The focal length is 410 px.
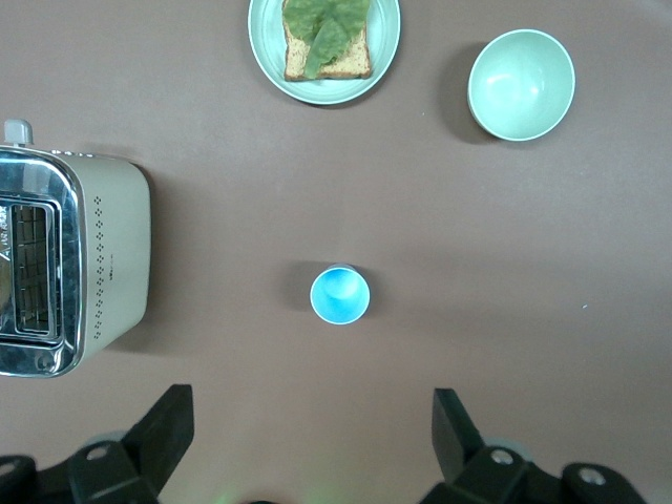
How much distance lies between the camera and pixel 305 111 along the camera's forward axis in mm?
571

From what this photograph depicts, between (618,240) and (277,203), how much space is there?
512mm

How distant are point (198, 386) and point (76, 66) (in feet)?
1.639

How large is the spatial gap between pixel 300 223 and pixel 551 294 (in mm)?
397

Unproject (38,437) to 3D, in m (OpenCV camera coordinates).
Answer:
(-0.493, 0.296, 0.661)

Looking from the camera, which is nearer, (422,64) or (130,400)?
(422,64)

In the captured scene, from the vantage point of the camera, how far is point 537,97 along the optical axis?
0.551m

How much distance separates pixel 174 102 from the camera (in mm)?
568

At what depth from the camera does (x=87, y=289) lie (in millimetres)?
447

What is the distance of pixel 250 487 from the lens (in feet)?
2.229

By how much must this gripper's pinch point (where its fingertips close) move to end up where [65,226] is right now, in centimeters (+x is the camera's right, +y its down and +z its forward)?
(-27.6, -9.4, 25.8)

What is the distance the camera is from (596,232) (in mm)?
602

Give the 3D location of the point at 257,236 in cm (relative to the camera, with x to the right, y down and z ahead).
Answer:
(-12.1, -2.9, 60.3)

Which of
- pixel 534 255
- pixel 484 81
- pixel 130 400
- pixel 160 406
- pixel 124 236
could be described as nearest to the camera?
pixel 160 406

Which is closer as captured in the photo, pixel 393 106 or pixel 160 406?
pixel 160 406

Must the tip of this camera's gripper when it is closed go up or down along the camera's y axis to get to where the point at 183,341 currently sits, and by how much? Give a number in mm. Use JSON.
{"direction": "down", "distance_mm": 71}

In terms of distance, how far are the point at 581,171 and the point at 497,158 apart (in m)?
0.126

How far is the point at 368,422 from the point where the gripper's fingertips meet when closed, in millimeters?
538

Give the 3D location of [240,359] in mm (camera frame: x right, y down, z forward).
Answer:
(-154, 162, 638)

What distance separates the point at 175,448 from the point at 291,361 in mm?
513

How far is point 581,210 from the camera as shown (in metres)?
0.596

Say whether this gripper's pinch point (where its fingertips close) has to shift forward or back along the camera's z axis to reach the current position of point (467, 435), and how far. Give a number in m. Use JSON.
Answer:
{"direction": "back", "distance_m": 0.048}

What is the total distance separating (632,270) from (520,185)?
0.728 ft

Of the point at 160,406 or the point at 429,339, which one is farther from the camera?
the point at 429,339

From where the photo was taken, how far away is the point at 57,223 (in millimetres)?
423

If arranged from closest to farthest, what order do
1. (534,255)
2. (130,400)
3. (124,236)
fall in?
(124,236)
(534,255)
(130,400)

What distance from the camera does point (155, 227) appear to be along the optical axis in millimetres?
599
